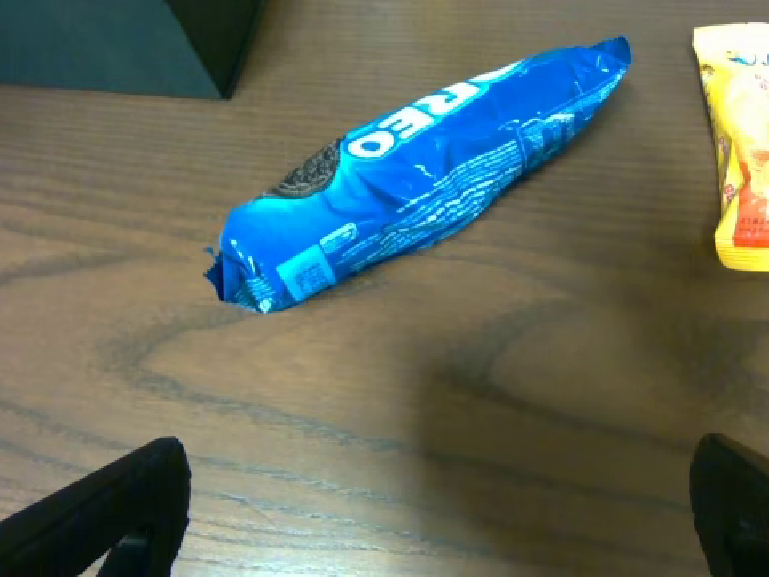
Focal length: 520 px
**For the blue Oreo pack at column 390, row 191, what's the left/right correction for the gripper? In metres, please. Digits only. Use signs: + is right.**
-0.016

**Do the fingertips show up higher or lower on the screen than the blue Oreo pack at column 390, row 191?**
lower

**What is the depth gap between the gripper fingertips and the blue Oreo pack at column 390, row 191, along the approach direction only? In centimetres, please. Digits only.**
11.7

